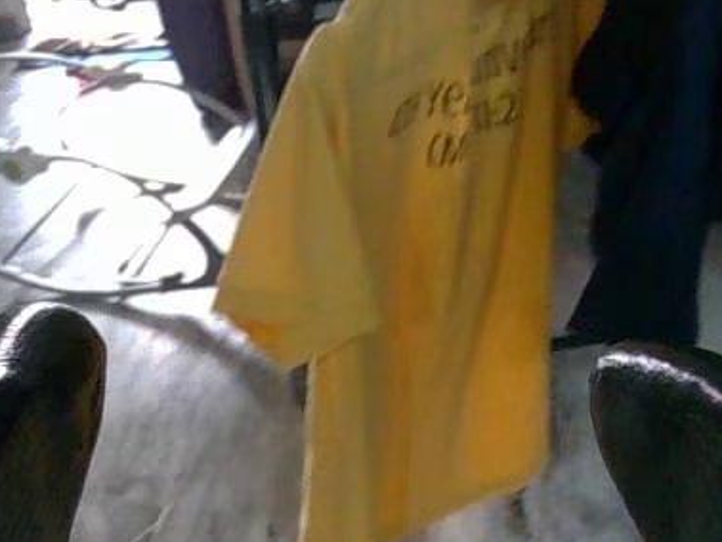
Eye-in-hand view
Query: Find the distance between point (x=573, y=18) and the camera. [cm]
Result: 61.0
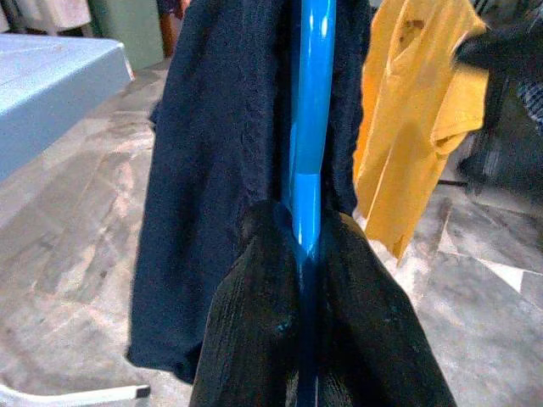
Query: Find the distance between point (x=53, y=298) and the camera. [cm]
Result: 94.5
